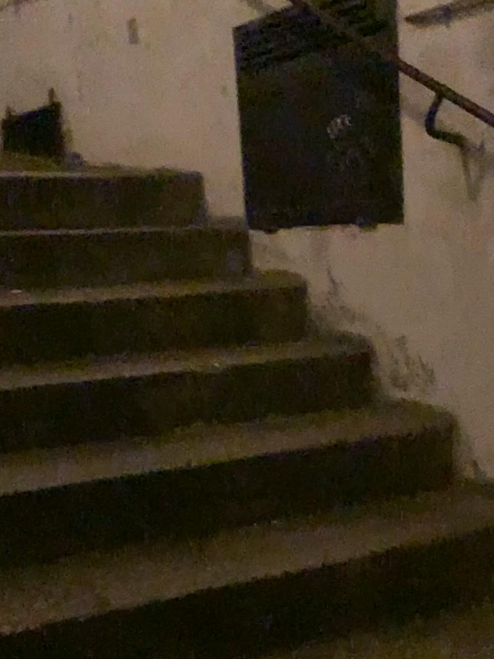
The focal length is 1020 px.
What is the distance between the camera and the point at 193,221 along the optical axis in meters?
3.40

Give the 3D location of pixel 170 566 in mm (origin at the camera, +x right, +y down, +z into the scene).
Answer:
(-154, 475, 2030)

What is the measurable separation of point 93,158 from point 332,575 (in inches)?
99.4

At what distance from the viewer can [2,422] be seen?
2.36m

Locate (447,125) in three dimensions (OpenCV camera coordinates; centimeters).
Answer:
(48, -48, 243)

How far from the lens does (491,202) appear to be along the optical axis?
2.33 metres

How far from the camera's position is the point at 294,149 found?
2.98 m

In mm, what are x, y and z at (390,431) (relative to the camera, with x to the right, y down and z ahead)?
(353, 253, 2499)

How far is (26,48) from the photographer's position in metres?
4.83

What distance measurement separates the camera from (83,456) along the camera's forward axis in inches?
90.2

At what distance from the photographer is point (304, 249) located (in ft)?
9.82

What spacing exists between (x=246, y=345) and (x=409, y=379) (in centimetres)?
48

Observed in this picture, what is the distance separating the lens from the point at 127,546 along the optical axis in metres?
2.12

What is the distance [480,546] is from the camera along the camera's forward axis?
225 cm

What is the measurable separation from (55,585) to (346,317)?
1.23 m
